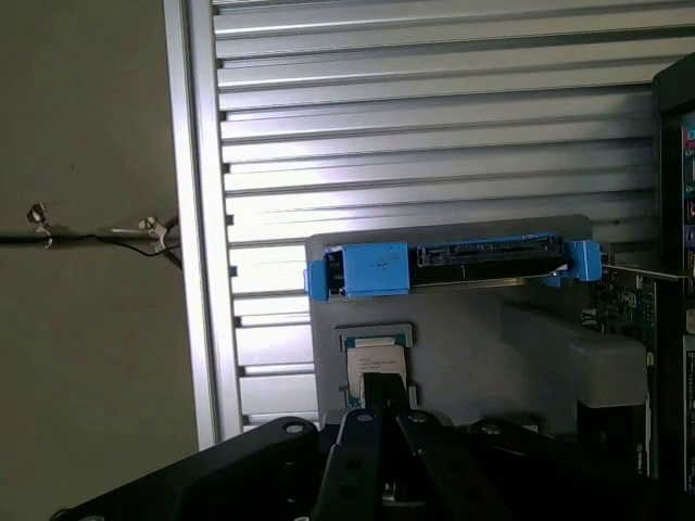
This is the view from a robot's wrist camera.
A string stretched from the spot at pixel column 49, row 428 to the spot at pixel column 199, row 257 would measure 1198 mm.
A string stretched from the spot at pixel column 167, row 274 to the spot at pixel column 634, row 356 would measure 1123 mm.
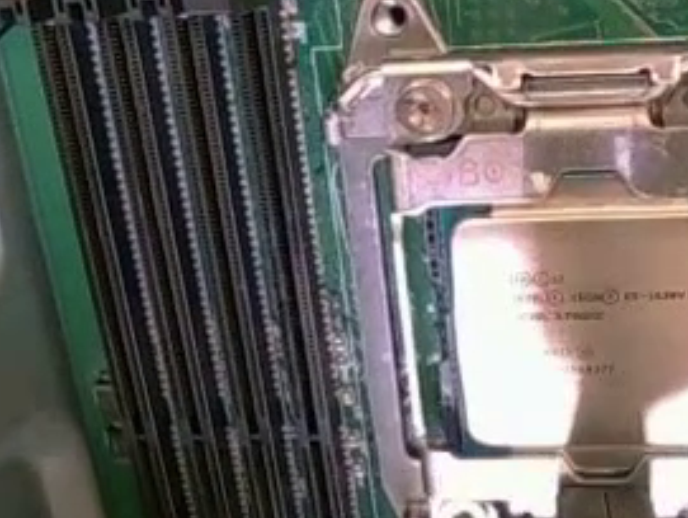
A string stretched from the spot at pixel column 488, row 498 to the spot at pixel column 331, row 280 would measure 45 mm.
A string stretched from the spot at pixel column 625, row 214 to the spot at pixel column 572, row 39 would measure 27 mm.
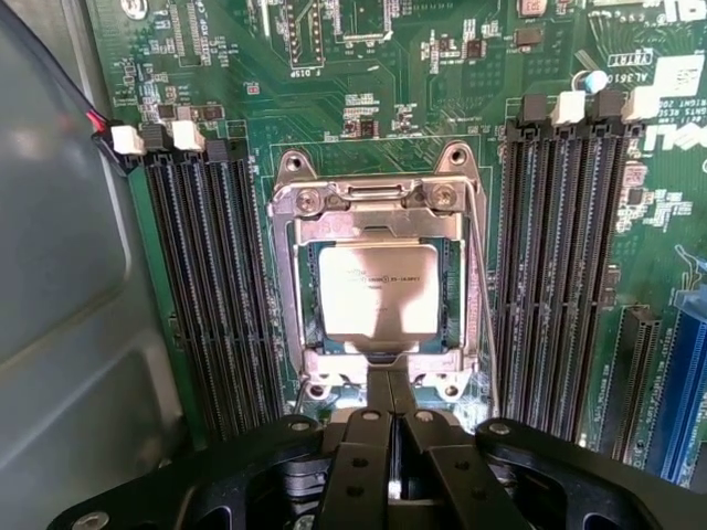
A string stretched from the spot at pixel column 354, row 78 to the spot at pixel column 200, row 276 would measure 93 mm.
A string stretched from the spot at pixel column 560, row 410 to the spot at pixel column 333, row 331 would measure 101 mm.
